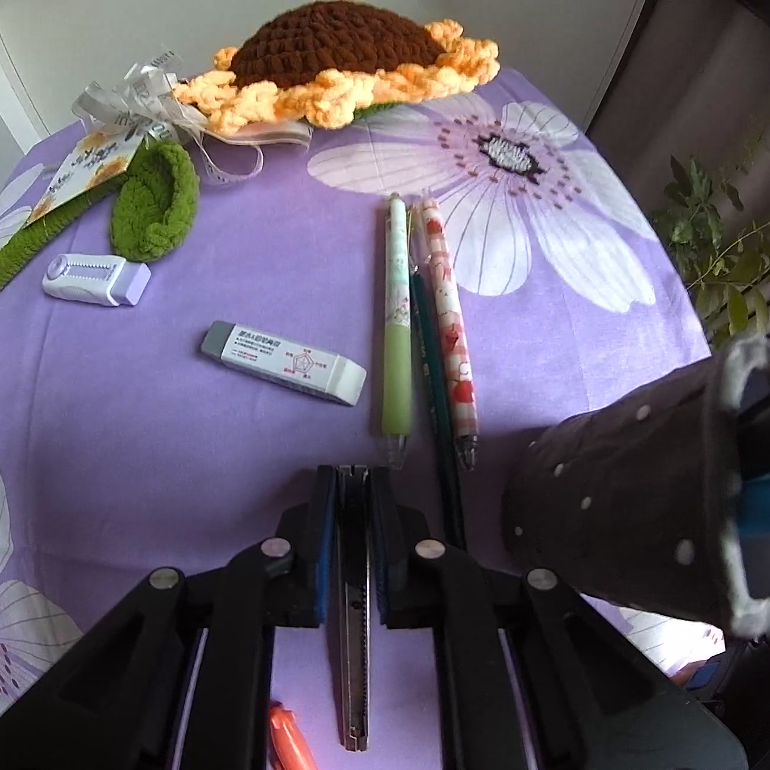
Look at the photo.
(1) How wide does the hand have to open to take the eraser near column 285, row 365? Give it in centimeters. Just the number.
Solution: 1.6
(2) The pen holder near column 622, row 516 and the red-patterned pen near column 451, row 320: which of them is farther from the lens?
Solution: red-patterned pen
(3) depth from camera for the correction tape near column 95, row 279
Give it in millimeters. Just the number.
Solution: 140
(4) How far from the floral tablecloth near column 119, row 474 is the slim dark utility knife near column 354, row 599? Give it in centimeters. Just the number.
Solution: 10.5
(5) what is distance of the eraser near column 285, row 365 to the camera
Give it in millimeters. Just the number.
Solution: 132
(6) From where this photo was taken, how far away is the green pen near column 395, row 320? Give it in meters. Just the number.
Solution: 0.142
